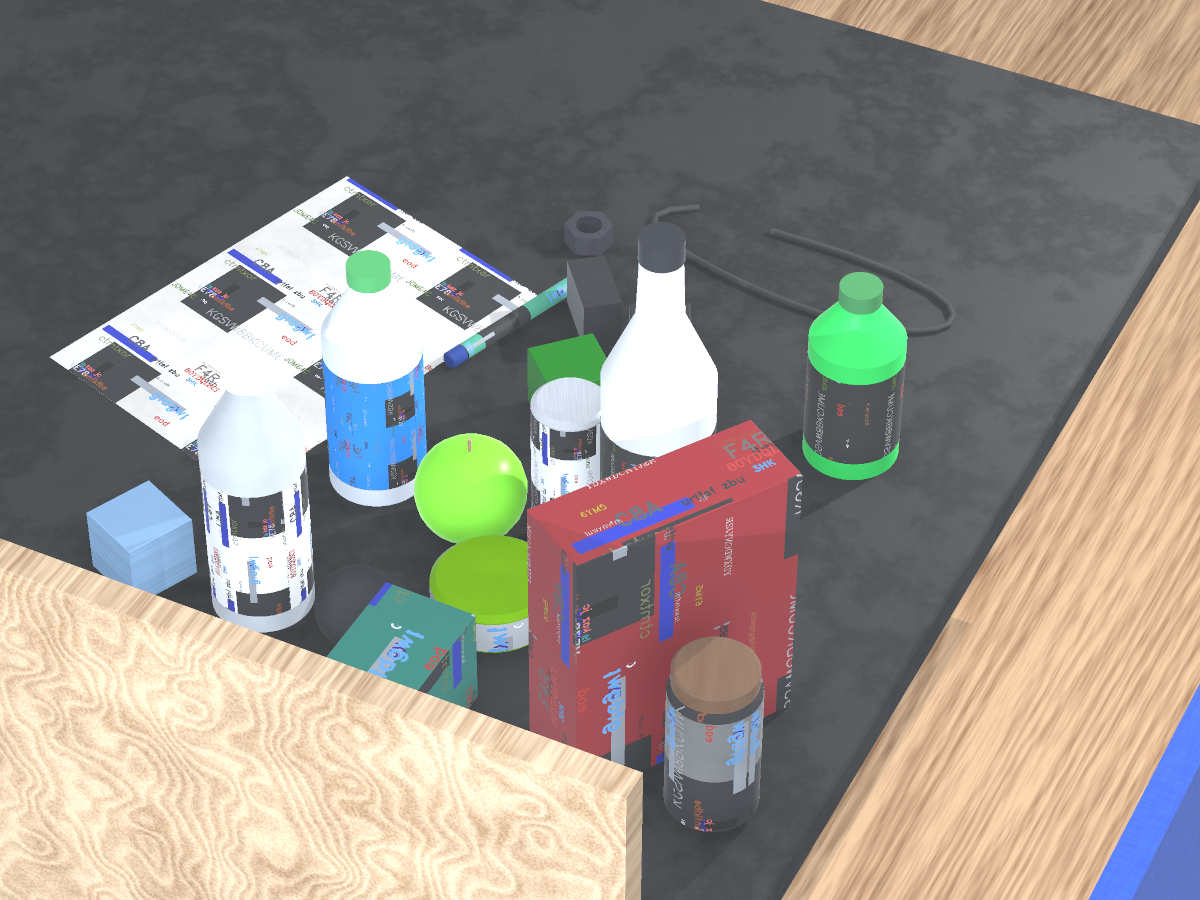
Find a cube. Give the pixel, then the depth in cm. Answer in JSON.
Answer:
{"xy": [142, 540], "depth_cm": 242.1}

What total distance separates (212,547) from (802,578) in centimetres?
40.1

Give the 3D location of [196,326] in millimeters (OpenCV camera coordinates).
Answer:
(-296, -91, 2663)

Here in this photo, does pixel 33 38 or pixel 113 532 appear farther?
pixel 33 38

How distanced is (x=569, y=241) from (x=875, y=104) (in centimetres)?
30.2

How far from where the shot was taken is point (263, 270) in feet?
8.895

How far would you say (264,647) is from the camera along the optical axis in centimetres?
197.0

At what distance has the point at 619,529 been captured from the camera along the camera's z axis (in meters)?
2.203

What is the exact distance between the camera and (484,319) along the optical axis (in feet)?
8.760

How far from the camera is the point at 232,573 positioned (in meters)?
2.396

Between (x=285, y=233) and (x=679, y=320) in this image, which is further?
(x=285, y=233)

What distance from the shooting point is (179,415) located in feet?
8.497

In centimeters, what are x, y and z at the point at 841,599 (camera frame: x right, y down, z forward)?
(16.3, 10.1, 245.4)

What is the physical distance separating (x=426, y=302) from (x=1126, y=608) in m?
0.920

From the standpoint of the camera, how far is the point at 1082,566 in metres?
3.364

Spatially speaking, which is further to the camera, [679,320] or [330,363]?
[330,363]

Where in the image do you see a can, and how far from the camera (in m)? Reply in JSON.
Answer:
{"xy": [487, 588], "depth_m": 2.411}

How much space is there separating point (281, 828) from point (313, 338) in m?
0.675

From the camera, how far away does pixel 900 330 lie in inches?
98.12
